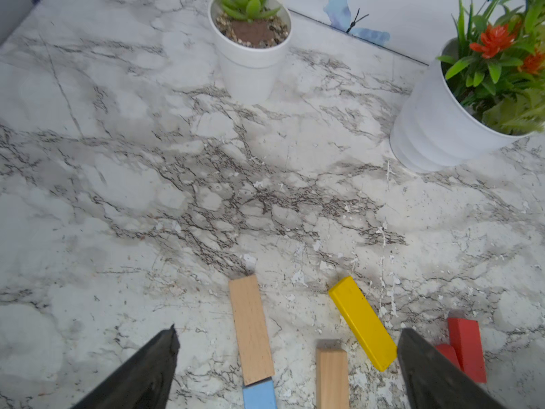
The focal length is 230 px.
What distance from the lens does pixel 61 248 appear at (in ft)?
0.78

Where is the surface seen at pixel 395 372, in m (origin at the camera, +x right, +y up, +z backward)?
(0.139, -0.176, -0.247)

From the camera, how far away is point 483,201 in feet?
1.12

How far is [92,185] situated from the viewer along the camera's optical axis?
10.31 inches

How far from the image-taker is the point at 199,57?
13.38 inches

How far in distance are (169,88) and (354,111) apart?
0.885ft

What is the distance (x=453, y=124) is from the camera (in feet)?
0.78

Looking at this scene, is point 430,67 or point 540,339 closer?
point 430,67

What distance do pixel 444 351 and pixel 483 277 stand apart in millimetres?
126

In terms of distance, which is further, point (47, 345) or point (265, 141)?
point (265, 141)

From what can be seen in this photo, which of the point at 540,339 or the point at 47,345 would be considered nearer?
the point at 47,345

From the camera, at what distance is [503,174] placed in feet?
1.20

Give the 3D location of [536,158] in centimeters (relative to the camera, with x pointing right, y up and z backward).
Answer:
(47.5, 7.7, -38.9)

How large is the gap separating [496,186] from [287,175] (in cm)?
34.5

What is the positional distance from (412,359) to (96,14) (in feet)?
1.61

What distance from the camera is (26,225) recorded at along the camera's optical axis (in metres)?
0.24

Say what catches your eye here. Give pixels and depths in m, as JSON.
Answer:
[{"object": "tan bar", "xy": [251, 328], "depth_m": 0.227}]

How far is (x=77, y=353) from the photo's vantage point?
0.701ft
